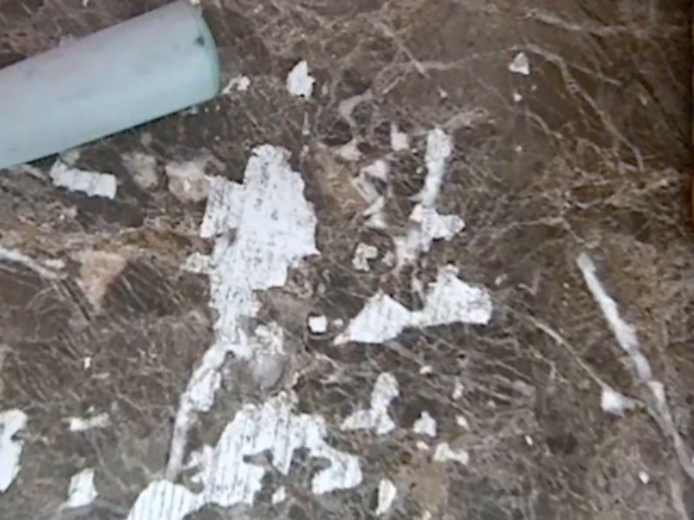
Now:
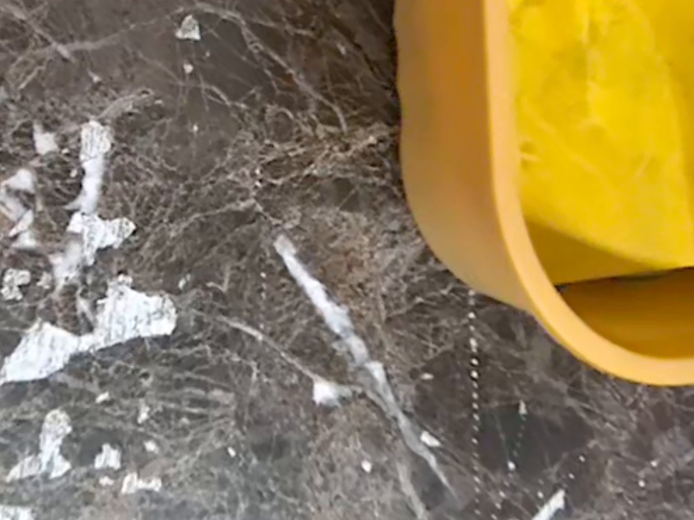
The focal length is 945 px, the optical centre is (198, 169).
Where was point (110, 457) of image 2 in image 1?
[427, 424]
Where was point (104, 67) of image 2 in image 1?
[450, 86]
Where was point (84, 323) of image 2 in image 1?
[416, 300]
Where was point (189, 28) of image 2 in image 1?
[520, 64]
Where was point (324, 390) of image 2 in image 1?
[611, 399]
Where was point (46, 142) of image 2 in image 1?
[400, 140]
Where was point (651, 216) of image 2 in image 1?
out of view
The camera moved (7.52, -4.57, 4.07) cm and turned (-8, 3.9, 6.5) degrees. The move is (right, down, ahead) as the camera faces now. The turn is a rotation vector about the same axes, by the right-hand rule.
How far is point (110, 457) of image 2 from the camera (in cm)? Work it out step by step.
Match in image 1: (427, 424)
Lens distortion: small, but non-square pixels can throw off triangulation
Estimated depth ~ 24.2 cm
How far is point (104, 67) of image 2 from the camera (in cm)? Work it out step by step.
Match in image 1: (450, 86)
Lens distortion: small, but non-square pixels can throw off triangulation
Estimated depth ~ 24.1 cm
